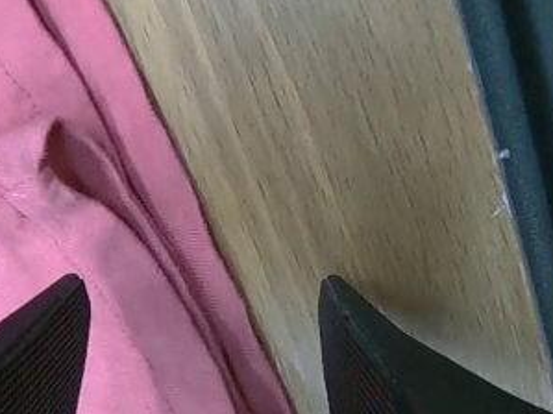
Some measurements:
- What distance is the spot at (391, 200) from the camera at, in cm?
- 14.5cm
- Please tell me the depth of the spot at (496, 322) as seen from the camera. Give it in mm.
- 147mm
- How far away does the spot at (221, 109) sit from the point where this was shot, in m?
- 0.149m
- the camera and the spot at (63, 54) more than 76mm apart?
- yes
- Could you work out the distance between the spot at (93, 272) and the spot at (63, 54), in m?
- 0.050m
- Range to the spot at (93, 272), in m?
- 0.165m
